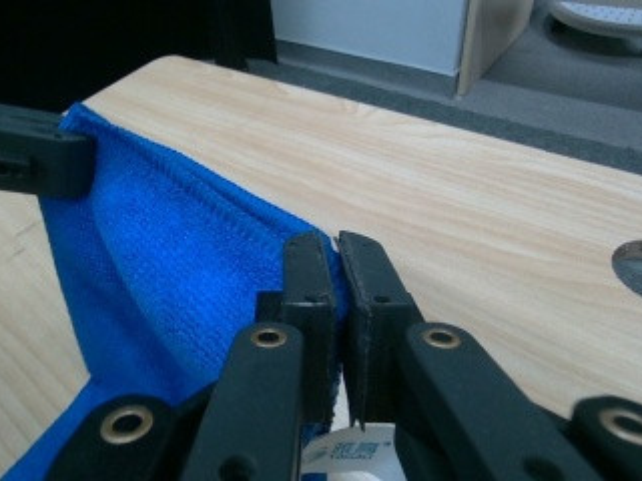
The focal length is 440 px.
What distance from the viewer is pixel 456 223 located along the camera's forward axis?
0.306 m

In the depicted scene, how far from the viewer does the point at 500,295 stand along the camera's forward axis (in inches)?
10.40

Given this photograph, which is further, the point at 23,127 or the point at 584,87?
the point at 584,87

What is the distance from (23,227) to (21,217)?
0.048 feet

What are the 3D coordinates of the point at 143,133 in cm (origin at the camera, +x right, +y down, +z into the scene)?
(-17.9, -10.8, 42.6)

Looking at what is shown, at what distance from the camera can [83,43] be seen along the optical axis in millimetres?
1051

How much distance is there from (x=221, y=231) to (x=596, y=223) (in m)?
0.273

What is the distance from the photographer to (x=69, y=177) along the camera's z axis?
141mm

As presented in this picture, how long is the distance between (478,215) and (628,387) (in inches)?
5.18

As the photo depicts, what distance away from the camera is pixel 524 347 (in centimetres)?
24.0

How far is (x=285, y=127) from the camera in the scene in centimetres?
40.6

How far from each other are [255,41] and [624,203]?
143.5cm

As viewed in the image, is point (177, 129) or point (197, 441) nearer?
point (197, 441)

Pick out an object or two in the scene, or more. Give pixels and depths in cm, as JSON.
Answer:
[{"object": "blue cloth", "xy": [155, 249], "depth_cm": 12.2}]

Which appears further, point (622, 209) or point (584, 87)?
point (584, 87)

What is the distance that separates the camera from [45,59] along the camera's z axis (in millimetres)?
979

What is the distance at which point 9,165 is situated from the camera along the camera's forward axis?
133mm

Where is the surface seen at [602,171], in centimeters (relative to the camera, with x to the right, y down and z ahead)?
(20.3, -5.0, 32.9)
